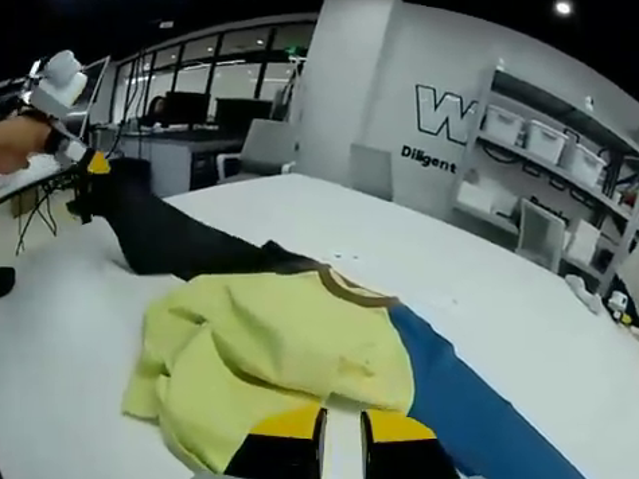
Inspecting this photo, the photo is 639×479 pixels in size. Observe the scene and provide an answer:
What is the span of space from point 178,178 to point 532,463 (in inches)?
91.51

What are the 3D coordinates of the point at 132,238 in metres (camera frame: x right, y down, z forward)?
(-0.262, -0.011, 0.337)

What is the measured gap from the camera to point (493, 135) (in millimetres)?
1622

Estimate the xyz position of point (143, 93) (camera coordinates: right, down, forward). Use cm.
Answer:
(-323.5, -282.4, 400.6)

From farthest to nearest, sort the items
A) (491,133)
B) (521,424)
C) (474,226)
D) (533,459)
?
1. (474,226)
2. (491,133)
3. (521,424)
4. (533,459)

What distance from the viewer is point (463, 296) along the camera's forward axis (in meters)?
0.47

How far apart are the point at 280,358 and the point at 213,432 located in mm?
88

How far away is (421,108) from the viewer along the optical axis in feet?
7.42

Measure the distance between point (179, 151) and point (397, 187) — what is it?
1.89 meters

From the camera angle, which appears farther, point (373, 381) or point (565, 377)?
point (565, 377)

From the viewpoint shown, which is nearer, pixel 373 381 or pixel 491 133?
pixel 373 381

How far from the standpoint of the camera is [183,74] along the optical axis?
371.7cm

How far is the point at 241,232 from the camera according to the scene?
0.53 m

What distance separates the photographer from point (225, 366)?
9.10 inches

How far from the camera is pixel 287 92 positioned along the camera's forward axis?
233.8 centimetres

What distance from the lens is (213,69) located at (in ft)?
11.44

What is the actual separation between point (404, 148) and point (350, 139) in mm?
507

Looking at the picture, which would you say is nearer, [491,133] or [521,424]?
[521,424]

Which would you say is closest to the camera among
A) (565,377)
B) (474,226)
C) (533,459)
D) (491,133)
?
(533,459)

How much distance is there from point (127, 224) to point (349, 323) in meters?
0.33

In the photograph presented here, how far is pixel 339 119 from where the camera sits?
233.8cm

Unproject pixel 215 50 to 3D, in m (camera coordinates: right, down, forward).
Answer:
(-1.567, -2.907, 3.388)

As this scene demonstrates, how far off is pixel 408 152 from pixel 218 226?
7.440 ft
